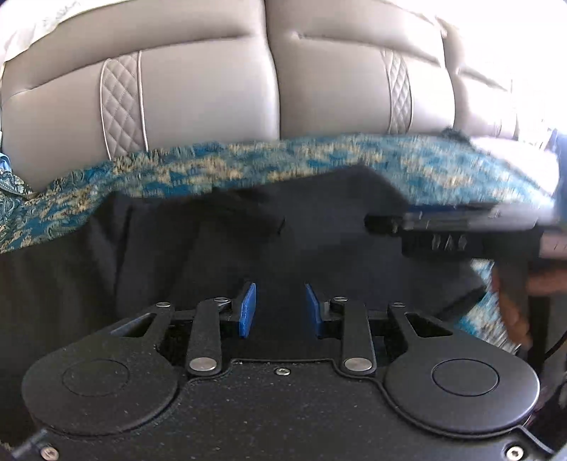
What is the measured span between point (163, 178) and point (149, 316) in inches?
12.70

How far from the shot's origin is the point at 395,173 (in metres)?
0.380

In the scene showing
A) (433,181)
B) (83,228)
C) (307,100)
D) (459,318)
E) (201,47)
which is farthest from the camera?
(307,100)

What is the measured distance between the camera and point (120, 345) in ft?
0.198

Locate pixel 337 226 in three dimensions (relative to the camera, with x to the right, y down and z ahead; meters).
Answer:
(0.056, 0.004, 0.265)

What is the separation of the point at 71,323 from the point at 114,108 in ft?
1.409

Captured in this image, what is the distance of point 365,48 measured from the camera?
572mm

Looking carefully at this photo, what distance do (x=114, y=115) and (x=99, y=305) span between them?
1.342 ft

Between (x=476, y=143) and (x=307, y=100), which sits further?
(x=476, y=143)

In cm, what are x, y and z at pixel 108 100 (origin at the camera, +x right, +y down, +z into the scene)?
(-34.4, -24.2, 39.8)

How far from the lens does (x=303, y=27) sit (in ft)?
1.728

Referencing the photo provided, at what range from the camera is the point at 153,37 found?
1.358 ft

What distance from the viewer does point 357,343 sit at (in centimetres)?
7.0

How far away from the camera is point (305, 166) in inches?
15.34

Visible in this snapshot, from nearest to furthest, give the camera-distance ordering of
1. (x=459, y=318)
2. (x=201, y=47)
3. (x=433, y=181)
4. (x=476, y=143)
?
(x=459, y=318)
(x=433, y=181)
(x=201, y=47)
(x=476, y=143)

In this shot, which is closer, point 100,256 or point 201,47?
point 100,256

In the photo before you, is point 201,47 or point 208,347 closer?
point 208,347

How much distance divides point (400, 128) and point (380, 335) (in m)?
0.712

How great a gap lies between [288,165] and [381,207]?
15.9 centimetres

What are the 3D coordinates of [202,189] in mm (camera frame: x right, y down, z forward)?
(-103, -42, 326)

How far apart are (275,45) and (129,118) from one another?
375mm

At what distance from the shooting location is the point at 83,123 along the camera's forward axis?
392 millimetres

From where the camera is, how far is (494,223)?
122 mm
